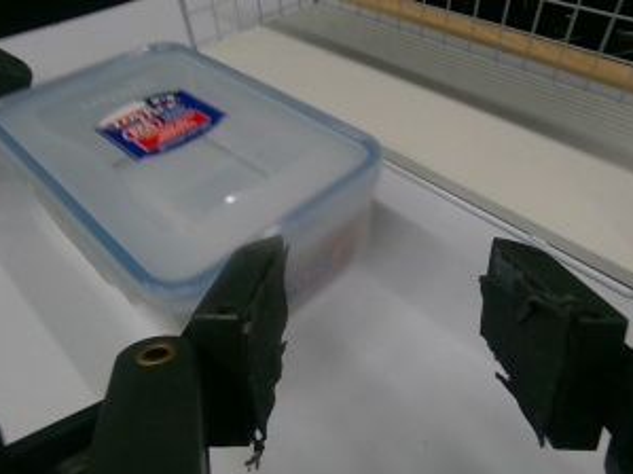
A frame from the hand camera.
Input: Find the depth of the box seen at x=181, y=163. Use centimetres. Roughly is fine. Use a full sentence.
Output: In camera coordinates, the box seen at x=181, y=163 has a depth of 20 centimetres.
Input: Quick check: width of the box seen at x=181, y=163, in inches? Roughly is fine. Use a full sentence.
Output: For the box seen at x=181, y=163, the width is 8 inches.
